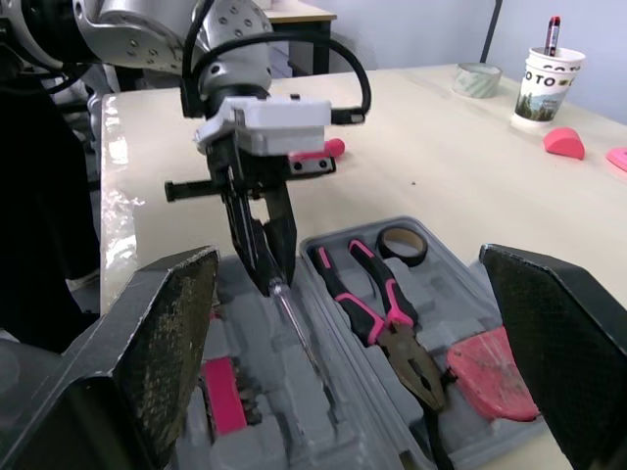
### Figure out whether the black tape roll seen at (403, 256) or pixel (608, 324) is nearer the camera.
Pixel (608, 324).

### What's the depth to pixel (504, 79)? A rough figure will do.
Roughly 0.77 m.

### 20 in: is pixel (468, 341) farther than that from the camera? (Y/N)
N.

